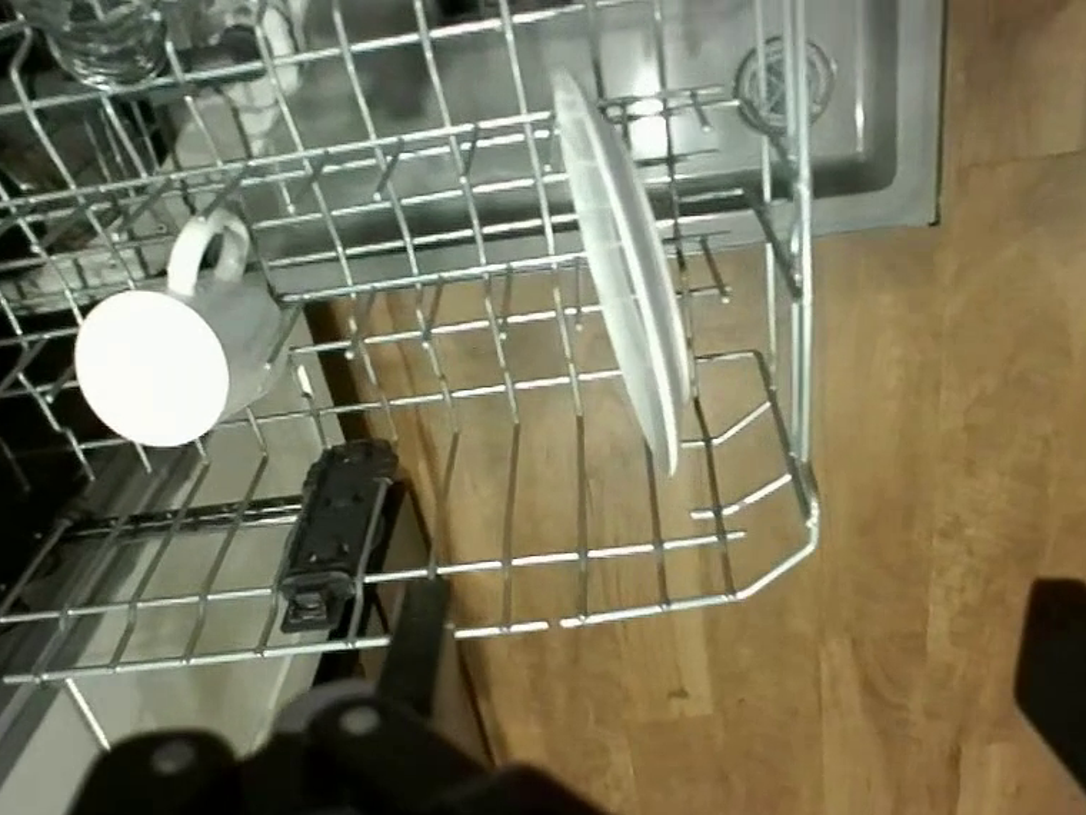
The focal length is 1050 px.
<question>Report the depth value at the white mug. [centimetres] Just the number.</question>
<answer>53.9</answer>
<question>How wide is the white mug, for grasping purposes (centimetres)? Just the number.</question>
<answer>7.4</answer>
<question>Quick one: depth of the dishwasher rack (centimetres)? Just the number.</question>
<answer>65.7</answer>
